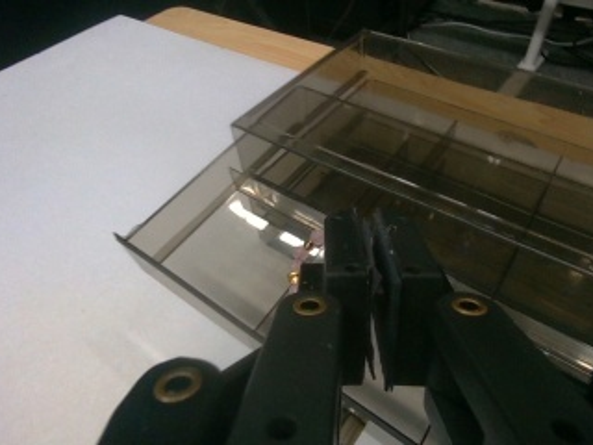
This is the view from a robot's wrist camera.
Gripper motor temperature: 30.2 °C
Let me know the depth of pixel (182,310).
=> ~0.27 meters
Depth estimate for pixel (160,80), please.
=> ~0.46 meters
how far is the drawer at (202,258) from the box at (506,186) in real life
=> ~0.22 meters
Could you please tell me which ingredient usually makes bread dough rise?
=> Yeast
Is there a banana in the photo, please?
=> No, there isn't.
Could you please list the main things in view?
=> Clear plastic organizer with compartments, black gripper, white surface, wooden edge, cables
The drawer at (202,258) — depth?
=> ~0.29 meters
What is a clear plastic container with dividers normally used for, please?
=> Storing and sorting small items
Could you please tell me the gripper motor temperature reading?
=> The gripper motor temperature is 30.2 °C.
